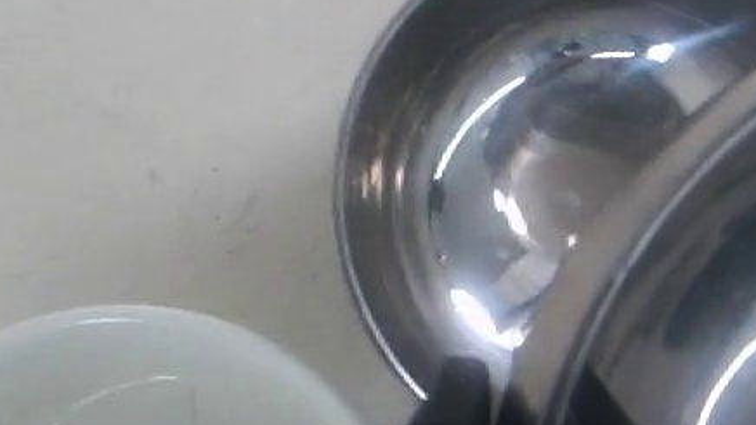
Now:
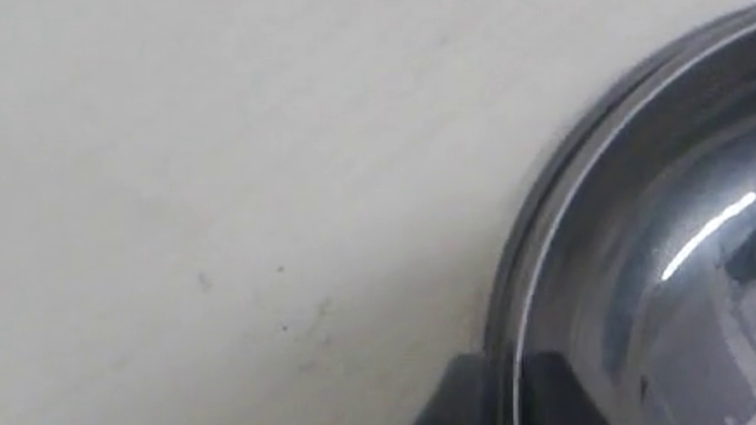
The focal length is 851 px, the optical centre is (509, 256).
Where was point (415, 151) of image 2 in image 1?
[328, 79]
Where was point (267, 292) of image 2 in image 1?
[204, 187]
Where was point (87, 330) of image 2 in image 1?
[57, 210]
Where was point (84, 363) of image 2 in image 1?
[54, 236]
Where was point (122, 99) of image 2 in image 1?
[91, 28]
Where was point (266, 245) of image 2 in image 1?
[204, 149]
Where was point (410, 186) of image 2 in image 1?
[323, 107]
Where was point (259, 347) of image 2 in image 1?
[195, 231]
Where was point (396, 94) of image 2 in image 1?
[313, 33]
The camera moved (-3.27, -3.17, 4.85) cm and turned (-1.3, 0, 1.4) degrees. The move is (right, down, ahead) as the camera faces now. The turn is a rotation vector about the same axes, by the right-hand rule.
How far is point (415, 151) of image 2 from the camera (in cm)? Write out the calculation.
Same point in image 1: (328, 79)
Lens distortion: small
Without the rotation = (328, 79) rotated by (1.3, 0, -1.4) degrees = (323, 63)
Disparity in x = 323 - 415 = -92 px
Pixels from centre = 323 - 509 = -186 px
Depth = (focal length * move right - pixels from centre * move ahead) / disparity = (851 * (-3.27) - (-186) * 4.85) / (-92) = (-2782.77 - (-902.1)) / (-92) = -1880.67 / (-92) = 20.4 cm
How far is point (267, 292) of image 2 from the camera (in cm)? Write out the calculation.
Same point in image 1: (204, 187)
Lens distortion: small
Without the rotation = (204, 187) rotated by (1.3, 0, -1.4) degrees = (202, 175)
Disparity in y = 175 - 292 = -117 px
Pixels from centre = 175 - 256 = -81 px
Depth = (focal length * move down - pixels from centre * move ahead) / disparity = (851 * (-3.17) - (-81) * 4.85) / (-117) = (-2697.67 - (-392.85)) / (-117) = -2304.82 / (-117) = 19.7 cm
